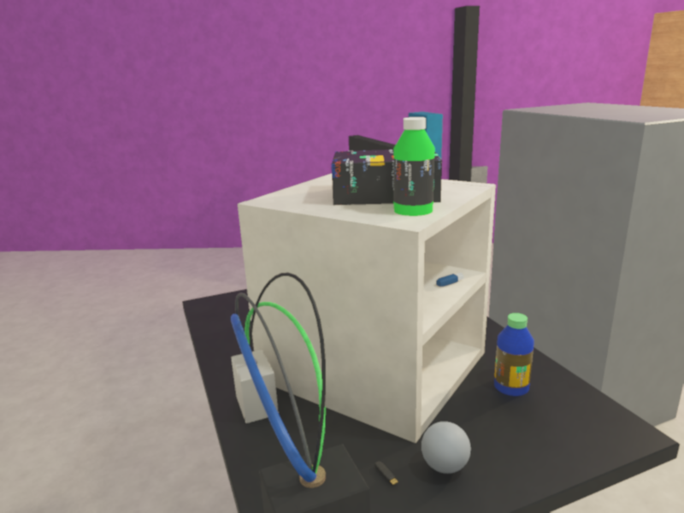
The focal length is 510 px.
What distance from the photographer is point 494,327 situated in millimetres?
1089

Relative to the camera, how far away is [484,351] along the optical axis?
99.8 centimetres

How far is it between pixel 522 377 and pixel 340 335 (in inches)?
12.63

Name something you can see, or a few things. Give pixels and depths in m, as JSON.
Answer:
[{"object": "plug", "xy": [449, 280], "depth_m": 0.869}, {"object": "ball", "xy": [445, 447], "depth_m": 0.678}, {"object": "bottle", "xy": [514, 356], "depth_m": 0.840}]

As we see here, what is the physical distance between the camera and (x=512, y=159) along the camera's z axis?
1.839 meters

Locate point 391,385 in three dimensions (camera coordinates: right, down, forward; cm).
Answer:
(7.3, 19.0, 75.8)

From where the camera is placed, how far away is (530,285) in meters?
1.863

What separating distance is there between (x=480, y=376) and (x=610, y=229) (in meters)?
0.842

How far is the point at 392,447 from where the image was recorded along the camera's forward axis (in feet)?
2.494

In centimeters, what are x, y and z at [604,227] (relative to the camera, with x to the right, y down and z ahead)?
(77.7, -8.5, 152.0)

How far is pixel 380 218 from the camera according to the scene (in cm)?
71.5

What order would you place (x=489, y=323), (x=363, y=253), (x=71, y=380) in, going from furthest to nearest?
(x=71, y=380) > (x=489, y=323) > (x=363, y=253)

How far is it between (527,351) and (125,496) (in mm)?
1394

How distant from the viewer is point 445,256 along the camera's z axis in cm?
95.6

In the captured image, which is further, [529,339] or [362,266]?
[529,339]

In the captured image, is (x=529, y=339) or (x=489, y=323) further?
(x=489, y=323)

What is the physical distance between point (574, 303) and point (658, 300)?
0.240 meters

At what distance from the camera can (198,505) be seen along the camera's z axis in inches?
61.81
